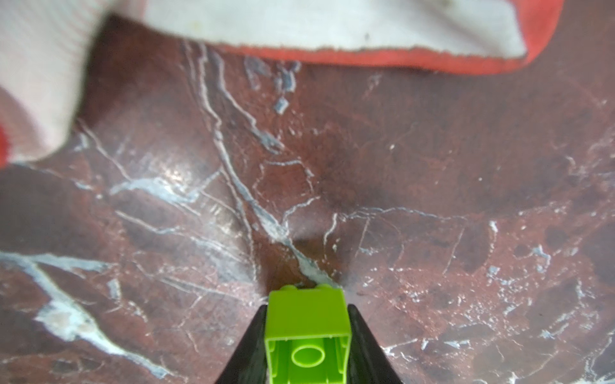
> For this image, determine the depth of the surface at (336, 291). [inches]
3.5 in
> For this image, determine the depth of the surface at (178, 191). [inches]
3.0 in
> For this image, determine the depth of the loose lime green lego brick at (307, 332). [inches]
3.0 in
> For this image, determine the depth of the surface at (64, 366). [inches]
4.2 in
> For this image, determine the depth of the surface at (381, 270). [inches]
4.0 in
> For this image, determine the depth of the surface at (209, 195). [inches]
3.0 in
